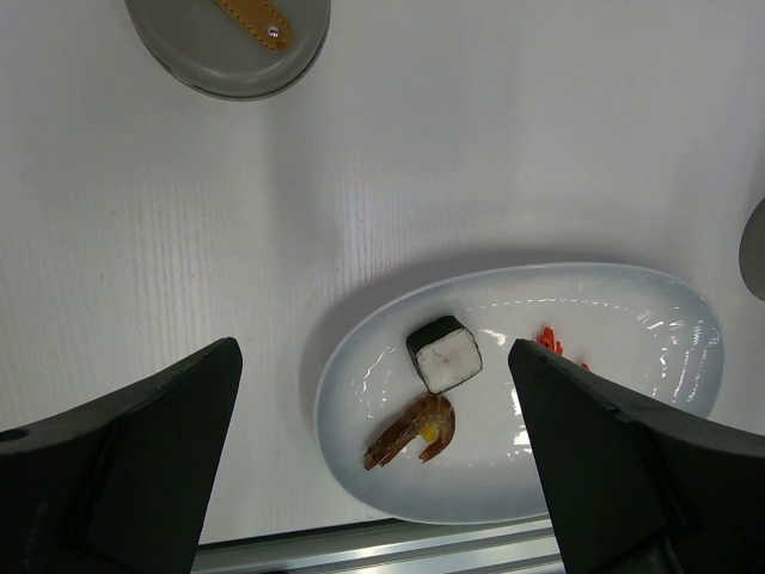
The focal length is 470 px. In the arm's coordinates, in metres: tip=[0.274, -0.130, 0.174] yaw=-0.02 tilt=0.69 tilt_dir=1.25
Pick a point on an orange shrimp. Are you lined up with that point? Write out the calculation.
Orange shrimp: at (428, 417)
Spot straight below the gripper: (322, 268)
Error right in the image ≈ 0.072 m
Error up in the image ≈ -0.108 m
Image right, in the arm's axes = (cos(yaw), sin(yaw)) = (cos(-0.02), sin(-0.02)) = (1.000, -0.020)
Image up, in the arm's axes = (-sin(yaw), cos(yaw)) = (0.020, 1.000)
Move = error right × image right + error up × image up = 0.072 × (1.000, -0.020) + (-0.108) × (0.020, 1.000) = (0.070, -0.109) m
Goal = tip + move = (0.274, -0.130) + (0.070, -0.109) = (0.344, -0.239) m
Length of the move = √(0.070² + (-0.109)²) = 0.130 m
Lined up (within 0.02 m)? 0.130 ≥ 0.02, so no
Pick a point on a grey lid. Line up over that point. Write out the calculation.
Grey lid: at (193, 36)
Spot straight below the gripper: (322, 268)
Error right in the image ≈ -0.068 m
Error up in the image ≈ 0.129 m
Image right, in the arm's axes = (cos(yaw), sin(yaw)) = (cos(-0.02), sin(-0.02)) = (1.000, -0.020)
Image up, in the arm's axes = (-sin(yaw), cos(yaw)) = (0.020, 1.000)
Move = error right × image right + error up × image up = -0.068 × (1.000, -0.020) + 0.129 × (0.020, 1.000) = (-0.065, 0.130) m
Goal = tip + move = (0.274, -0.130) + (-0.065, 0.130) = (0.209, 0.000) m
Length of the move = √((-0.065)² + 0.130²) = 0.145 m
Lined up before moving (within 0.02 m)? 0.145 ≥ 0.02, so no
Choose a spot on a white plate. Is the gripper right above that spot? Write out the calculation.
White plate: at (641, 328)
Spot straight below the gripper: (322, 268)
Error right in the image ≈ 0.247 m
Error up in the image ≈ -0.052 m
Image right, in the arm's axes = (cos(yaw), sin(yaw)) = (cos(-0.02), sin(-0.02)) = (1.000, -0.020)
Image up, in the arm's axes = (-sin(yaw), cos(yaw)) = (0.020, 1.000)
Move = error right × image right + error up × image up = 0.247 × (1.000, -0.020) + (-0.052) × (0.020, 1.000) = (0.246, -0.057) m
Goal = tip + move = (0.274, -0.130) + (0.246, -0.057) = (0.520, -0.187) m
Length of the move = √(0.246² + (-0.057)²) = 0.253 m
Lined up (within 0.02 m)? 0.253 ≥ 0.02, so no
